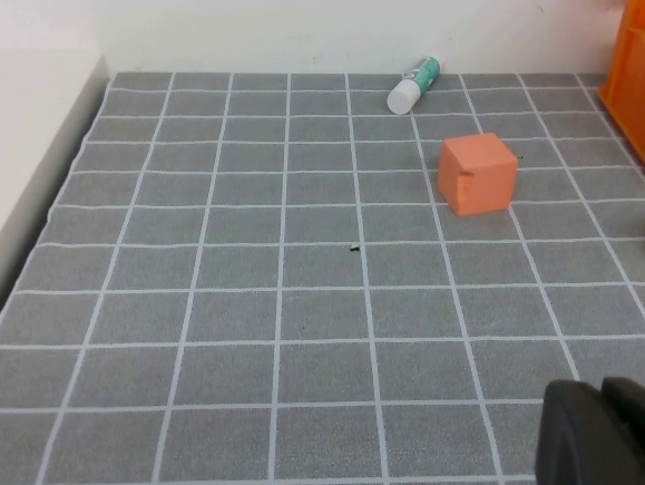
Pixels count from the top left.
Give the depth of the glue stick at (413, 85) relative to the camera. In cm, please. Leave out the unit.
53.2
Which sits closer to the camera, pixel (69, 301) or pixel (607, 192), in this frame?
pixel (69, 301)
how far away is the table at (256, 318) from the glue stick at (413, 85)
In cm, please. Leave out the unit.
26.0
What's the range from the camera to the table at (256, 318) in cm? Leave out the unit.
36.1
Guess how far the orange cube at (478, 172) is from the lens. In cm, please. Leave out the unit.
41.1
